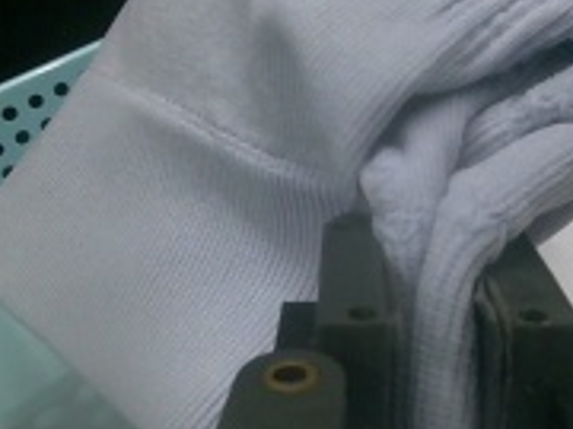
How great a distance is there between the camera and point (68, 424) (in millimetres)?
232

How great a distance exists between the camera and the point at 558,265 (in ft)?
1.07

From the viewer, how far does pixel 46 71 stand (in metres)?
0.39

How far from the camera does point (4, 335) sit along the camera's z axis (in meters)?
0.36

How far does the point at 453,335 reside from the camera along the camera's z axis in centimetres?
7.9

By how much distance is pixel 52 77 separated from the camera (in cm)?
39.1

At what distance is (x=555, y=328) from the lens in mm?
69
